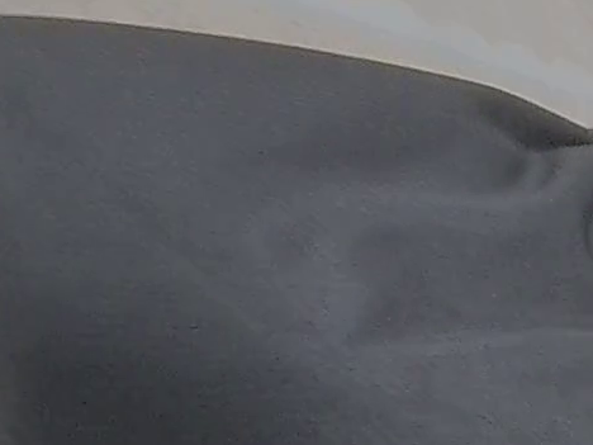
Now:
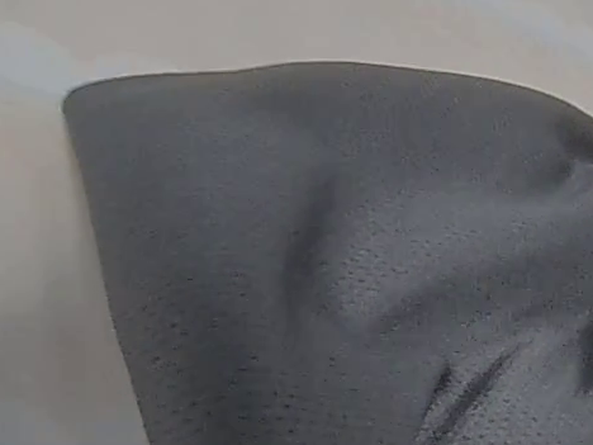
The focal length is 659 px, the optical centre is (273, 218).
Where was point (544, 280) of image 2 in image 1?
[227, 349]
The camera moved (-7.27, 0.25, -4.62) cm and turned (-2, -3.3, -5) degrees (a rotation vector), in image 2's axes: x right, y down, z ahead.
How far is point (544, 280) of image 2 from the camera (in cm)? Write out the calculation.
In image 1: (227, 349)
Lens distortion: too large to triangulate
Depth ≈ 16.2 cm
